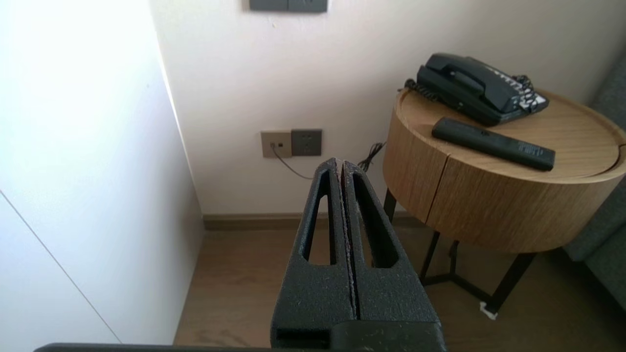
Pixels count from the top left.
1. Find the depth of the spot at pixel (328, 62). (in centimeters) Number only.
77.8
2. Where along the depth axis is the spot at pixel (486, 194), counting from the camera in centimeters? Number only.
48.4
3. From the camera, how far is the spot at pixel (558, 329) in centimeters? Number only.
88.6
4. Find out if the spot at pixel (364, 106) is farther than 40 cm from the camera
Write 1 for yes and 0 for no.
1
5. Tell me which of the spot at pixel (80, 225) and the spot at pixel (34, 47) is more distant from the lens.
spot at pixel (80, 225)
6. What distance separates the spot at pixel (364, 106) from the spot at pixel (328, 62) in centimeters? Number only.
15.5
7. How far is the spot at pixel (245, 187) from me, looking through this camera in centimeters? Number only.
102.1
